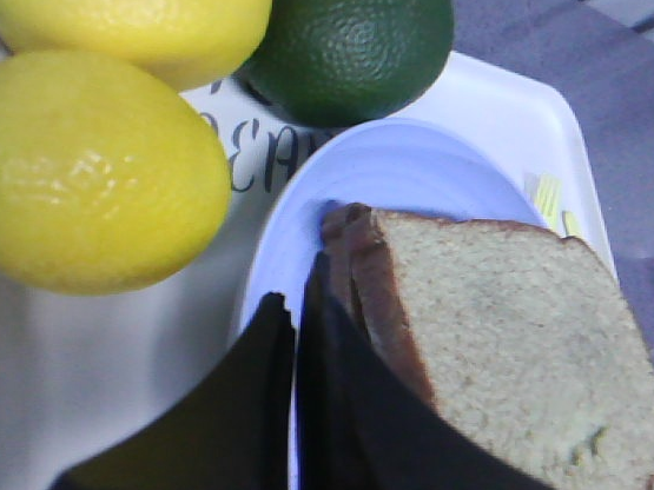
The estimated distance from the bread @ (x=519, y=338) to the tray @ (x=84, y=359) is 6.3 inches.
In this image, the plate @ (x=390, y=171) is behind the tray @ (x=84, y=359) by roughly 3.4 inches.
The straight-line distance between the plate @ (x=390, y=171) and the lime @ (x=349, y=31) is 3.1 inches.
